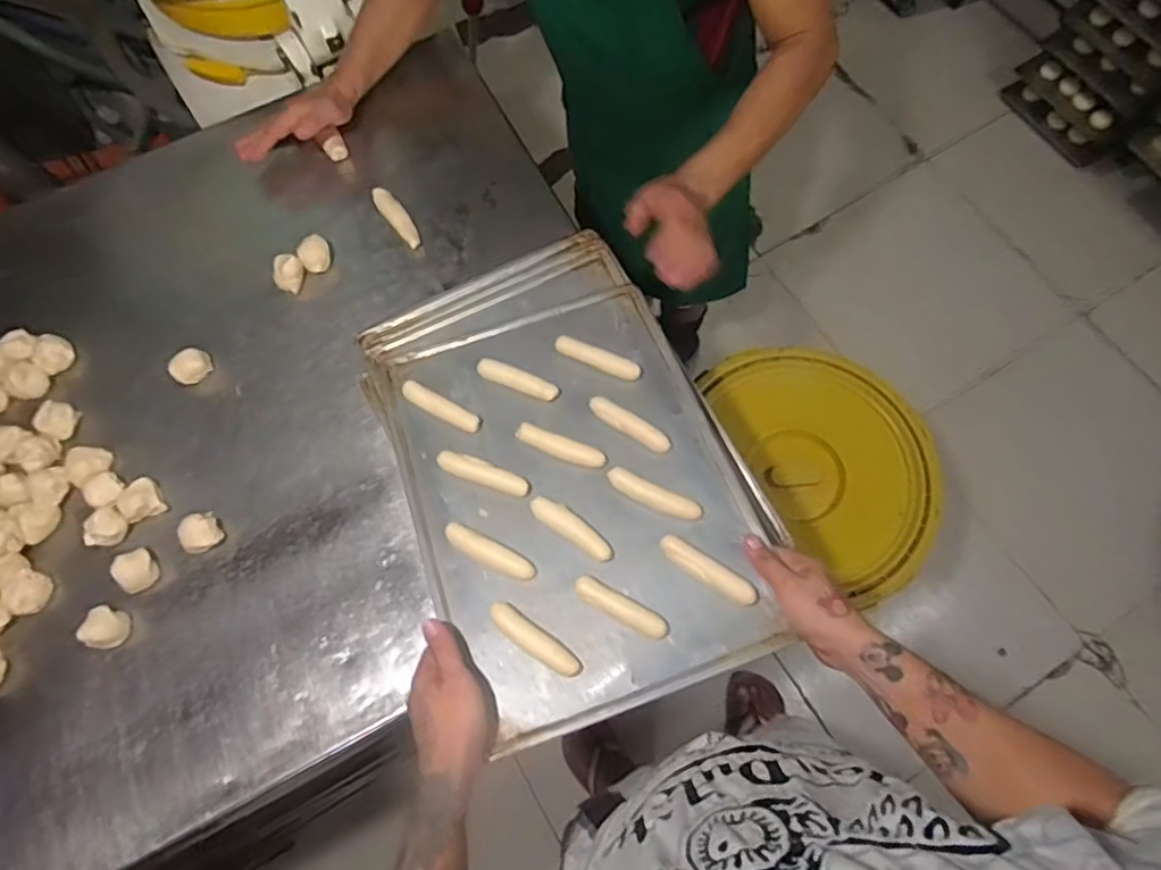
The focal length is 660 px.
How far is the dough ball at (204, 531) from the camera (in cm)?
74.6
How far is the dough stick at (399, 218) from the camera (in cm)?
88.2
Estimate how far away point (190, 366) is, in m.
0.795
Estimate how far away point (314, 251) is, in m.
0.851
